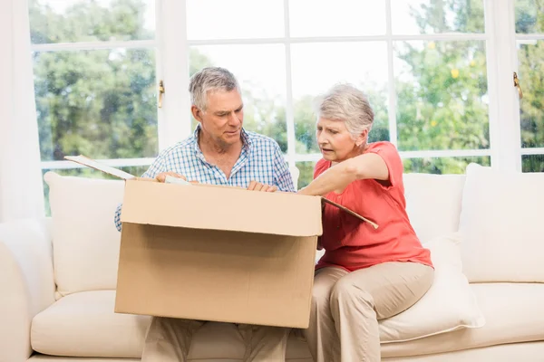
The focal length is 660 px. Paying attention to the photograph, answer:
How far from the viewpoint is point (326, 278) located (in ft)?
6.69

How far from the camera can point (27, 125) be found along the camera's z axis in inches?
115

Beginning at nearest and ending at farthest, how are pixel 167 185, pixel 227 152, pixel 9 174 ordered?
pixel 167 185 → pixel 227 152 → pixel 9 174

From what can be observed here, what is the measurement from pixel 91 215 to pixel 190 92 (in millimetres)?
645

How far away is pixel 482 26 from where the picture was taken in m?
3.17

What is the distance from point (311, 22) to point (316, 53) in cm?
15

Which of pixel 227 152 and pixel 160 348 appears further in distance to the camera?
pixel 227 152

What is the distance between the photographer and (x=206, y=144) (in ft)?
7.38

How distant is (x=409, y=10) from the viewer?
3119 millimetres

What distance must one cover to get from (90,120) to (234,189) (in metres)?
1.70

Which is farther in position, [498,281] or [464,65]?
[464,65]

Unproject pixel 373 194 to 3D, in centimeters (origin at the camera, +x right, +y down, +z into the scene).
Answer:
(32, 4, 205)

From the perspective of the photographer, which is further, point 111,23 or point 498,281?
point 111,23

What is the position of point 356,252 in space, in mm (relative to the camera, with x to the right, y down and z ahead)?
(266, 226, 2061)

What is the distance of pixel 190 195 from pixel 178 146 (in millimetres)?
670

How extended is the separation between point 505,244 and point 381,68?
105 cm

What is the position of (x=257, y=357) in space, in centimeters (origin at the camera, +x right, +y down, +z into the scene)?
(-4, 51, 188)

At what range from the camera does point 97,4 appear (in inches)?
122

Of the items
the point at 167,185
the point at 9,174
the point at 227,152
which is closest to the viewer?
the point at 167,185

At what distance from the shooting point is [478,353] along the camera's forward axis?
209 centimetres

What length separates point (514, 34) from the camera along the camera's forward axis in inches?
124

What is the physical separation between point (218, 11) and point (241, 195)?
171cm

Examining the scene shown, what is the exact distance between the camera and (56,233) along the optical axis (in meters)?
2.46
